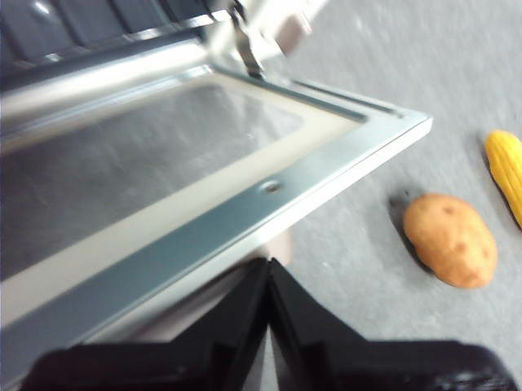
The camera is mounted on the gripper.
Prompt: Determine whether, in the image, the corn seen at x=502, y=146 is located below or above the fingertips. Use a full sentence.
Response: The corn seen at x=502, y=146 appears above the fingertips in the image.

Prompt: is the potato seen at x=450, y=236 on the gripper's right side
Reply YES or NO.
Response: YES

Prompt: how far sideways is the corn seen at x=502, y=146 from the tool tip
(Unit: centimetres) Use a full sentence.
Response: For the fingers to line up with the corn seen at x=502, y=146, the hand should shift 26.5 cm right.

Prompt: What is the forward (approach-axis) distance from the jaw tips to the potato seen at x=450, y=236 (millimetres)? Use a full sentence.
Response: Along the tool axis, the potato seen at x=450, y=236 sits beyond the tool tip by 179 mm.

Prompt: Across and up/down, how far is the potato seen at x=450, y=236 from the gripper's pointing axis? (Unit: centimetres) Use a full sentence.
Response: To center the potato seen at x=450, y=236 on the tool axis, the gripper moves 15.4 cm right and 7.2 cm down.

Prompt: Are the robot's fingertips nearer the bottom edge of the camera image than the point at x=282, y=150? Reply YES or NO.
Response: YES.

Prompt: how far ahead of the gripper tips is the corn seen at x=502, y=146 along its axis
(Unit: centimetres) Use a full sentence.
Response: Moving straight along its axis, the tool tip reaches the level of the corn seen at x=502, y=146 after 30.9 cm.

